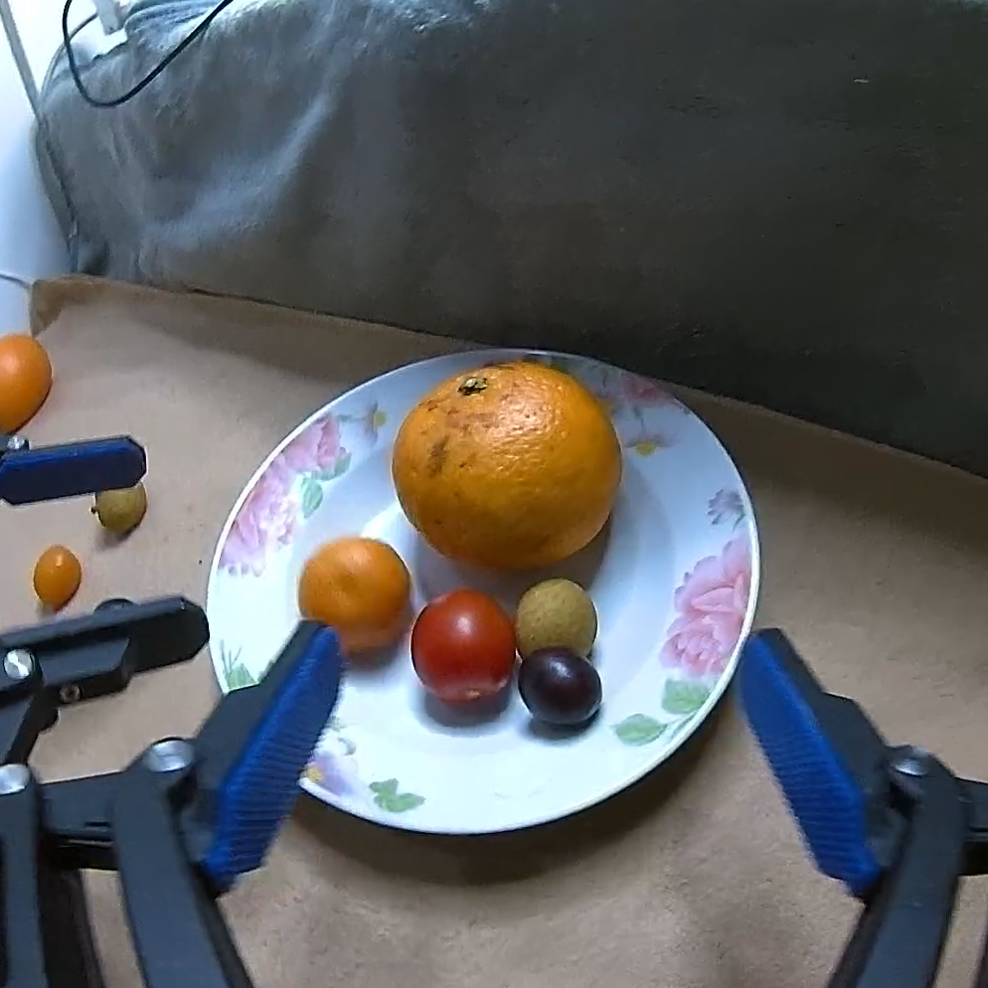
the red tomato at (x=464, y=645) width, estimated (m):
0.030
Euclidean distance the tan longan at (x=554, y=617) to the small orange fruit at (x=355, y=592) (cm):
6.0
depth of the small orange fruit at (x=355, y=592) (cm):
17.6
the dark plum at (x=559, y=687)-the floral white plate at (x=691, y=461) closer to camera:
dark plum
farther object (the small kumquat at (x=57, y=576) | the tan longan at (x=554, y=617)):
small kumquat
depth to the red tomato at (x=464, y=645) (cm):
16.2
